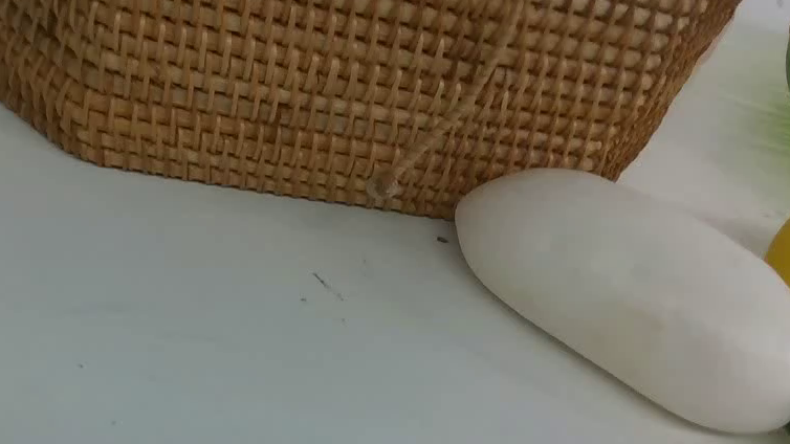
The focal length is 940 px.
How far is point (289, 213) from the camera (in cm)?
33.9
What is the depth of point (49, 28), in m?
0.301
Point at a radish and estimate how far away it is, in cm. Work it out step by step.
Position in the image: (613, 270)
Edge pixels: (595, 363), (690, 217)
Size in pixels = √((690 − 595)² + (363 − 217)²) = 174 px
Physical size ≈ 5.5 cm
Distance = focal length × physical size ÷ size in pixels = 940 × 5.5 ÷ 174 = 29.7 cm
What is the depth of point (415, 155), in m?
0.330
